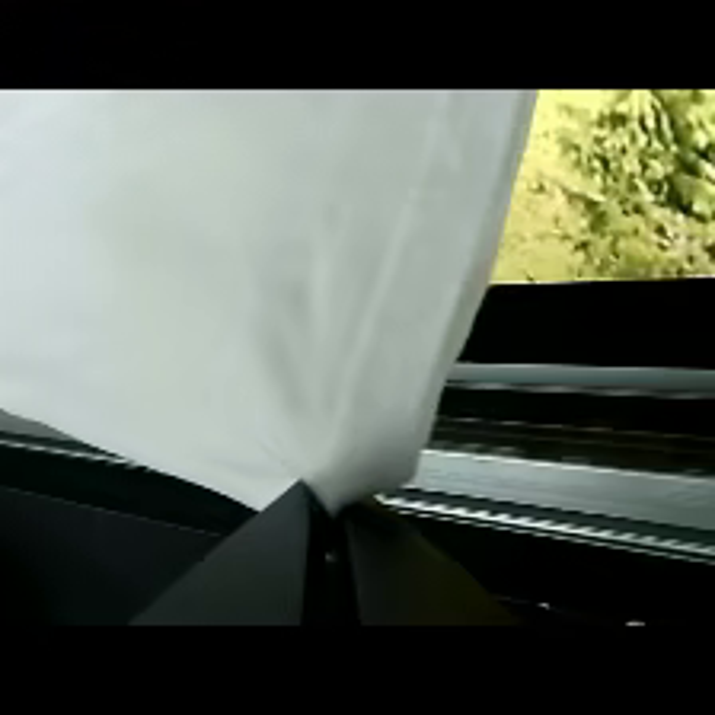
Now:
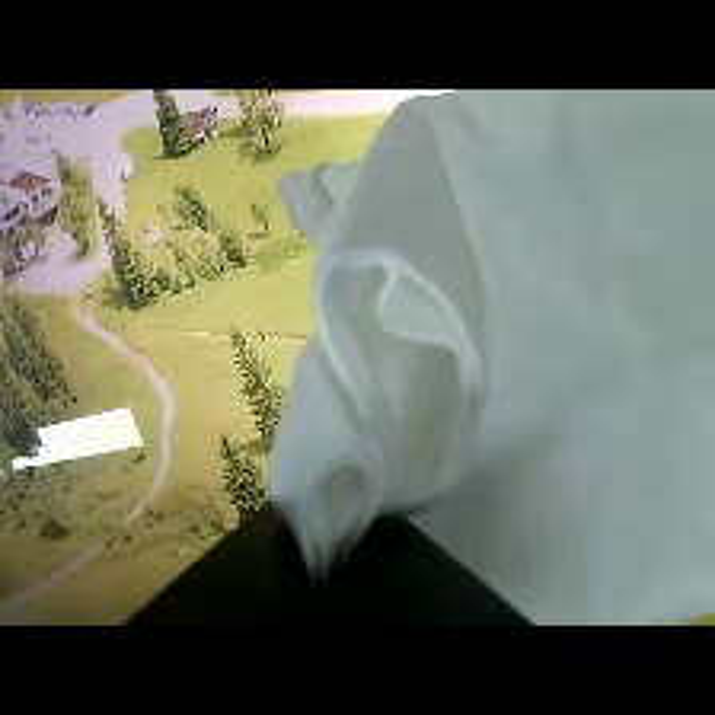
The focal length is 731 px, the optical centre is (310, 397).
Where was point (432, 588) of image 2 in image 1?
on the gripper
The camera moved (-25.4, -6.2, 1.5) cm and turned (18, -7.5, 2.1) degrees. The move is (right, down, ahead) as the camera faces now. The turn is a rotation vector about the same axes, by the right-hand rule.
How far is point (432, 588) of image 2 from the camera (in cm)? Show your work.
Same point in image 1: it moves with the camera, so can't triangulate
Estimated depth: about 15.0 cm
